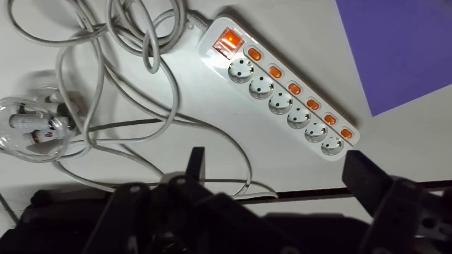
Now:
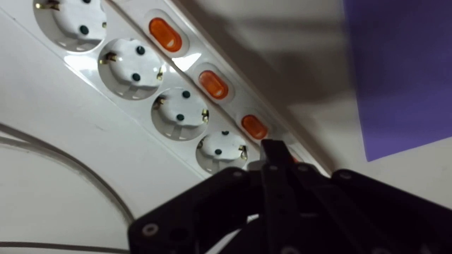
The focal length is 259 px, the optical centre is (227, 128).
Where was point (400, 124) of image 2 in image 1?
[387, 95]
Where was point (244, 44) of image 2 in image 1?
[303, 67]
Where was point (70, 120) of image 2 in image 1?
[222, 112]
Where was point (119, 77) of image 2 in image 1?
[251, 90]
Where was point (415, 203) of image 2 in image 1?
on the gripper
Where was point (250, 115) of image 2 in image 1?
[311, 100]
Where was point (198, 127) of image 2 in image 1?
[286, 108]
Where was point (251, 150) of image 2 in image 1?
[312, 115]
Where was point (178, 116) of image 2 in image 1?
[276, 104]
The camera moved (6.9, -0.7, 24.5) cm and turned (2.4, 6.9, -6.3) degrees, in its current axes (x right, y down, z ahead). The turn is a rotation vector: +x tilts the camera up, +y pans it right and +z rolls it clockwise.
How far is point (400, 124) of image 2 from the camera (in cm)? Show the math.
Same point in image 1: (387, 95)
Lens distortion: small
Corrected for the turn = (387, 95) rotated by (-2.4, -6.9, 6.3) degrees = (348, 123)
Shift in x = 348 - 400 = -52 px
Pixels from centre = 348 - 227 = 121 px
Depth = (focal length * move right - pixels from centre * move ahead) / shift = (259 * 6.9 - 121 * 24.5) / (-52) = (1787.1 - 2964.5) / (-52) = -1177.4 / (-52) = 22.6 cm
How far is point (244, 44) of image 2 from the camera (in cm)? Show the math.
Same point in image 1: (303, 67)
Lens distortion: small
Corrected for the turn = (303, 67) rotated by (-2.4, -6.9, 6.3) degrees = (275, 87)
Shift in y = 87 - 44 = 43 px
Pixels from centre = 87 - 128 = -41 px
Depth = (focal length * move down - pixels from centre * move ahead) / shift = (259 * (-0.7) - (-41) * 24.5) / 43 = (-181.3 - (-1004.5)) / 43 = 823.2 / 43 = 19.1 cm
